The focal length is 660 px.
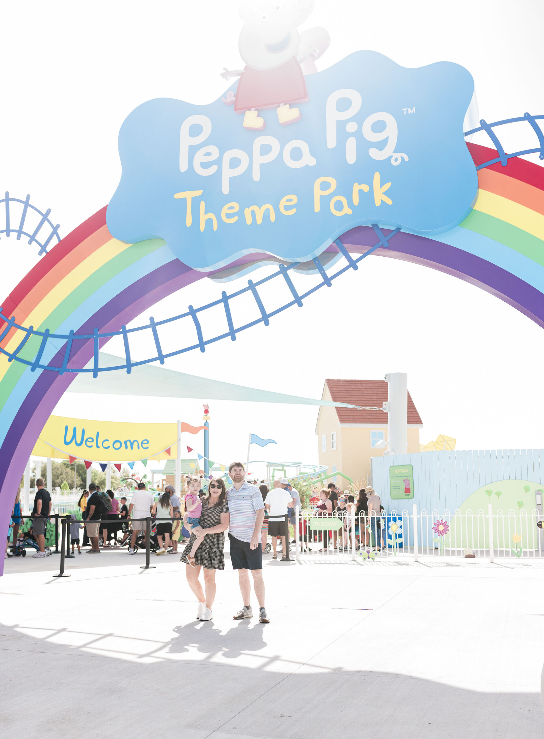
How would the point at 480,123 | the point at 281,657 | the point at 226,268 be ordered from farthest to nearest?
the point at 226,268
the point at 480,123
the point at 281,657

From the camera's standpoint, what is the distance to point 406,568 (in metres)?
11.6

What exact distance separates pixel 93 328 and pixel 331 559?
23.7ft

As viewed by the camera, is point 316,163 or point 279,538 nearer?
point 316,163

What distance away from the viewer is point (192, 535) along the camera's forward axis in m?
7.50

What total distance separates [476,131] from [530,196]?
0.92 metres

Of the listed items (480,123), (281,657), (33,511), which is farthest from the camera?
(33,511)

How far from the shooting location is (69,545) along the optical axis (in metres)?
13.2

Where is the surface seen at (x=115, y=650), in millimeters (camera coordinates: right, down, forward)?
(-1350, 2432, 5672)

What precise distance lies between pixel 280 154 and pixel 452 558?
925 centimetres

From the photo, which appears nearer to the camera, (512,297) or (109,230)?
(512,297)

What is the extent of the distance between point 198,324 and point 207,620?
319 cm

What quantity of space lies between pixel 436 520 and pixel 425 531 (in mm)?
780

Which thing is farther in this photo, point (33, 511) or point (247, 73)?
point (33, 511)

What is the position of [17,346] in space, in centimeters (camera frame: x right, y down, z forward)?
(-342, -31, 881)

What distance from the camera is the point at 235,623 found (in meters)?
6.80

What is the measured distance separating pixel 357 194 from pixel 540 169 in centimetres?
187

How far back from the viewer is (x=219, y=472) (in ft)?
122

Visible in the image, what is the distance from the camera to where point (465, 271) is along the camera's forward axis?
6938mm

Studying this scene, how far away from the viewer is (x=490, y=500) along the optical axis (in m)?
14.8

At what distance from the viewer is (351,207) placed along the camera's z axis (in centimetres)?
716

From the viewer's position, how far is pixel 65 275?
28.1ft

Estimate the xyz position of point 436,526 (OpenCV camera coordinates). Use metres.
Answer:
(3.60, 3.44, 14.34)
